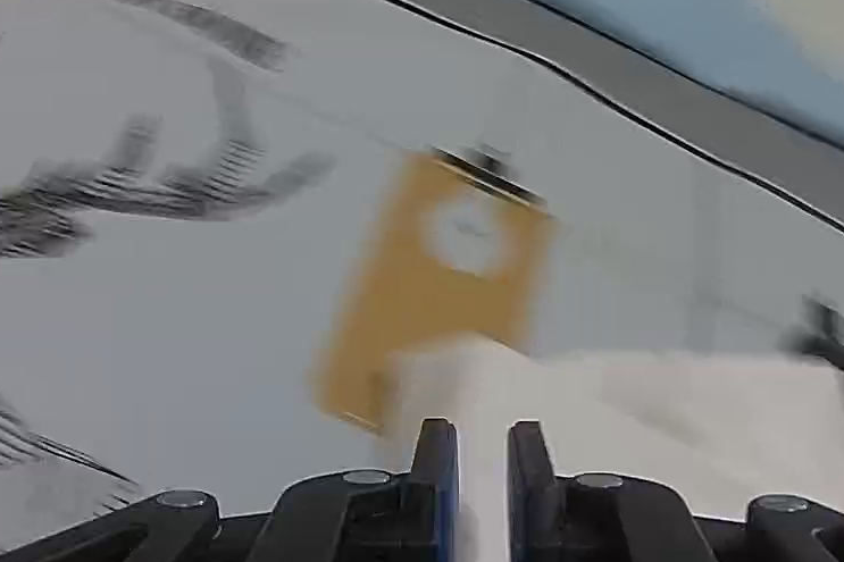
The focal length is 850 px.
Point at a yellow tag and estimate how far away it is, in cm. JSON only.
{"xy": [443, 284], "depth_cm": 28.7}
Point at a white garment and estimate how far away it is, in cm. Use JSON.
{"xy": [692, 429], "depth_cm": 26.2}
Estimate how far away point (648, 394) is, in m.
0.267
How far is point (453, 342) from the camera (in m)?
0.275
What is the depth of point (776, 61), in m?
0.443
